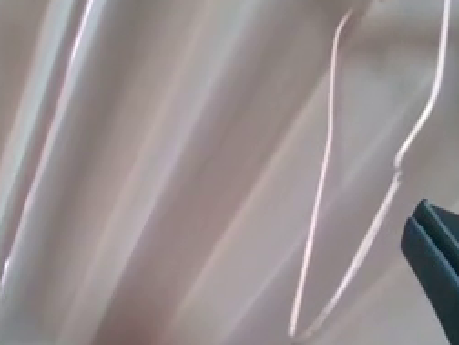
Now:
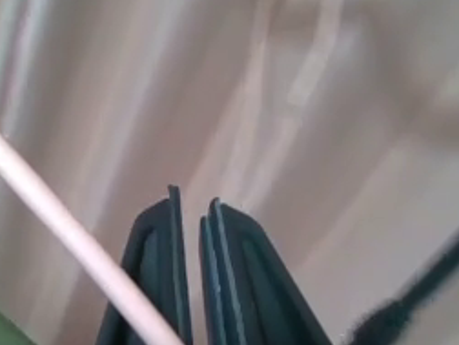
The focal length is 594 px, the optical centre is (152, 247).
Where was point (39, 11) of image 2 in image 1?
[94, 18]
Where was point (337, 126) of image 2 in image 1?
[411, 160]
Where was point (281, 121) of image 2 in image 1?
[348, 150]
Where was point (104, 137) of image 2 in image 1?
[154, 153]
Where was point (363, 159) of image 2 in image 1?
[437, 198]
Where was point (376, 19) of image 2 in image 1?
out of view
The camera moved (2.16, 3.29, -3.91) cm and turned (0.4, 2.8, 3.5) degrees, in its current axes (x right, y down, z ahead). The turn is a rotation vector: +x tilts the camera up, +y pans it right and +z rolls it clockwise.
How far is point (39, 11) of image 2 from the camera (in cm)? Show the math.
In image 1: (94, 18)
Lens distortion: small
Without the rotation = (94, 18) rotated by (-0.4, -2.8, -3.5) degrees = (51, 26)
Disparity in y = 26 - 11 = 15 px
Pixels from centre = 26 - 247 = -221 px
Depth = (focal length * move down - pixels from centre * move ahead) / disparity = (594 * 3.29 - (-221) * (-3.91)) / 15 = (1954.26 - 864.11) / 15 = 1090.15 / 15 = 72.7 cm
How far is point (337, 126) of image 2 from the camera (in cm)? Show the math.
In image 1: (411, 160)
Lens distortion: small
Without the rotation = (411, 160) rotated by (-0.4, -2.8, -3.5) degrees = (371, 151)
Disparity in x = 371 - 337 = 34 px
Pixels from centre = 371 - 152 = 219 px
Depth = (focal length * move right - pixels from centre * move ahead) / disparity = (594 * 2.16 - 219 * (-3.91)) / 34 = (1283.04 - (-856.29)) / 34 = 2139.33 / 34 = 62.9 cm
